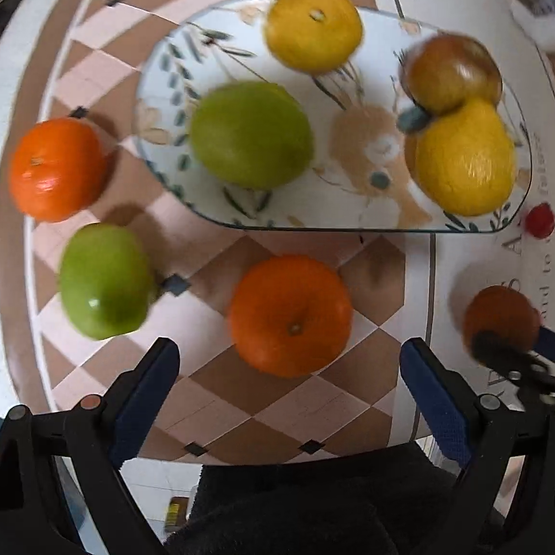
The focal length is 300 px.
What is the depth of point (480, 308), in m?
0.15
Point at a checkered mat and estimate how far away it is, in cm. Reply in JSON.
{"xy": [285, 416], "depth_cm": 17.7}
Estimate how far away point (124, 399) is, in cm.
7.0
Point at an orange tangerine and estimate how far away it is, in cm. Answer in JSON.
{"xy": [57, 169], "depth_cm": 11.6}
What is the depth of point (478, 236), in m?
0.19
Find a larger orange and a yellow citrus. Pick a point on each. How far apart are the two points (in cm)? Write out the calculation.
Larger orange: pixel (291, 314), depth ≈ 12.9 cm
Yellow citrus: pixel (313, 27), depth ≈ 11.5 cm
Gap across the image ≈ 14.0 cm
Depth gap = 12.9 - 11.5 = 1.4 cm
Straight-line distance = sqrt(gap across the image^2 + depth gap^2) = sqrt(14.0^2 + 1.4^2) = 14.1 cm
